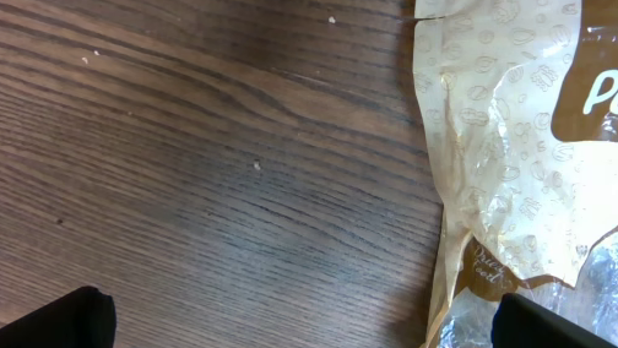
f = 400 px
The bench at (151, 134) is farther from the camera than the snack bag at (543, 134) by 4 cm.
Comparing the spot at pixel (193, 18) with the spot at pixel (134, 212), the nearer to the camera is the spot at pixel (193, 18).
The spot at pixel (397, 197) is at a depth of 16 cm.
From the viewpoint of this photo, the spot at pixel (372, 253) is 17 cm away.
